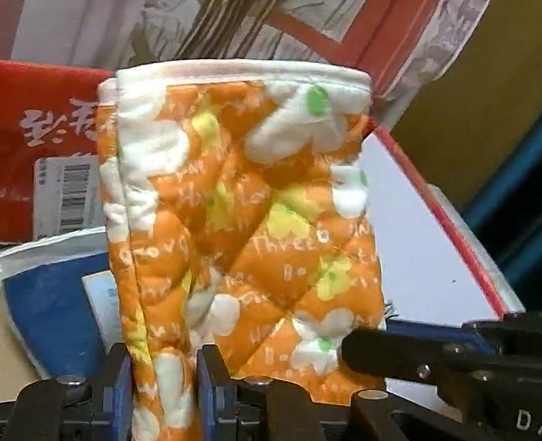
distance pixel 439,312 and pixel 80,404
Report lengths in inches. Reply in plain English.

Somewhere around 8.4 inches.

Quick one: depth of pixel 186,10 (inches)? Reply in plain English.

It's 15.0 inches away.

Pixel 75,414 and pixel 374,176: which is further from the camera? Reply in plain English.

Pixel 374,176 is farther.

